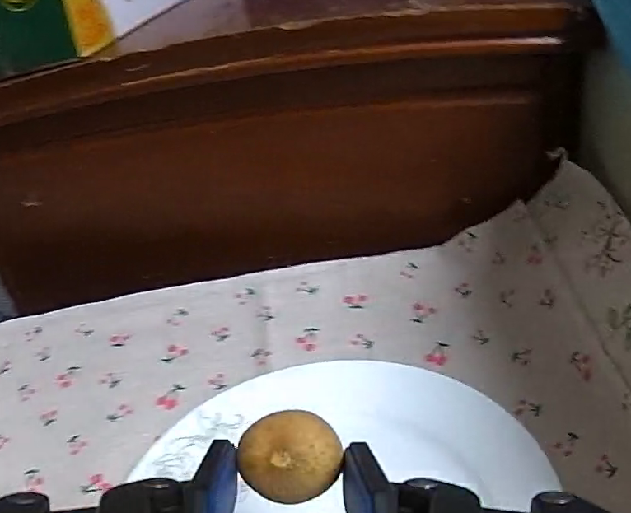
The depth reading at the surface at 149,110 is 38.1 cm.
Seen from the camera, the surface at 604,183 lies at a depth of 32.7 cm.
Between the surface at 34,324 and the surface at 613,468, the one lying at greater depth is the surface at 34,324.
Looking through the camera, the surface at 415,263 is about 39.5 cm away.
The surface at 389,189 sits 40.4 cm from the camera.
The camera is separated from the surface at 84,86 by 35.9 cm.
